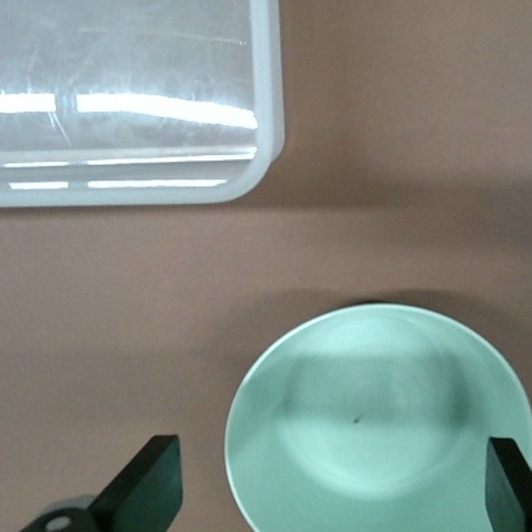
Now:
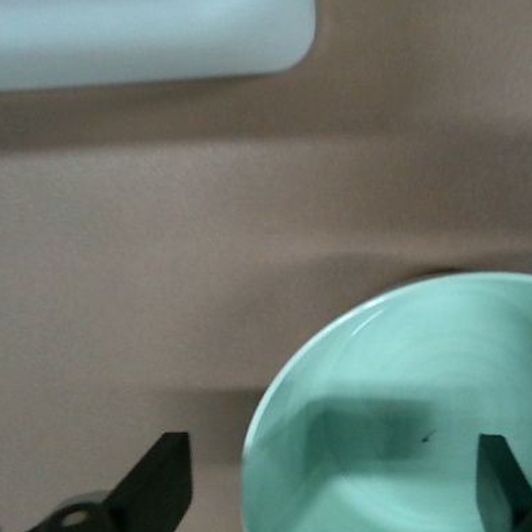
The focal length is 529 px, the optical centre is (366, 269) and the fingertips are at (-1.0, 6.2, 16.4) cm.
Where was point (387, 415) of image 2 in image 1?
[328, 400]
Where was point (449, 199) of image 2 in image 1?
[373, 252]
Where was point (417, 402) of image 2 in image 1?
[350, 392]
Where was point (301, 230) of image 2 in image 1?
[272, 272]
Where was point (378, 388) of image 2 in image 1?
[323, 380]
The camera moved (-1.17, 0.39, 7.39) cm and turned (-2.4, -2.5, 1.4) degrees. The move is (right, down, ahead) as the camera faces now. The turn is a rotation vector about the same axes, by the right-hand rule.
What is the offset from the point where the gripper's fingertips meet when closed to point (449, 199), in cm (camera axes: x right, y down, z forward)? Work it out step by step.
Match in image 1: (373, 252)
Lens distortion: small
Corrected for the turn = (373, 252) rotated by (2.4, 2.5, -1.4) degrees = (395, 229)
Shift in x = 395 - 449 = -54 px
Pixels from centre = 395 - 366 = 29 px
Depth = (focal length * move right - pixels from centre * move ahead) / shift = (529 * (-1.17) - 29 * 7.39) / (-54) = (-618.93 - 214.31) / (-54) = -833.24 / (-54) = 15.4 cm
Right of the camera = (x - centre x) * depth / focal length = (449 - 366) * 15.4 / 529 = 2.4 cm
Down from the camera = (y - centre y) * depth / focal length = (199 - 269) * 15.4 / 529 = -2.0 cm
Offset = (right, down, depth) - fingertips = (2.4, -2.0, 15.4) - (-1.0, 6.2, 16.4) = (3.4, -8.2, -1.0) cm
If I closed now, would that point be between the fingertips? no
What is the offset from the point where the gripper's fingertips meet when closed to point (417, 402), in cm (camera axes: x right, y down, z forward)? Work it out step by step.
Match in image 1: (350, 392)
Lens distortion: small
Corrected for the turn = (350, 392) rotated by (2.4, 2.5, -1.4) degrees = (376, 369)
Shift in x = 376 - 417 = -41 px
Pixels from centre = 376 - 366 = 10 px
Depth = (focal length * move right - pixels from centre * move ahead) / shift = (529 * (-1.17) - 10 * 7.39) / (-41) = (-618.93 - 73.9) / (-41) = -692.83 / (-41) = 16.9 cm
Right of the camera = (x - centre x) * depth / focal length = (417 - 366) * 16.9 / 529 = 1.6 cm
Down from the camera = (y - centre y) * depth / focal length = (402 - 269) * 16.9 / 529 = 4.2 cm
Offset = (right, down, depth) - fingertips = (1.6, 4.2, 16.9) - (-1.0, 6.2, 16.4) = (2.6, -2.0, 0.5) cm
If I closed now, would that point be between the fingertips? no
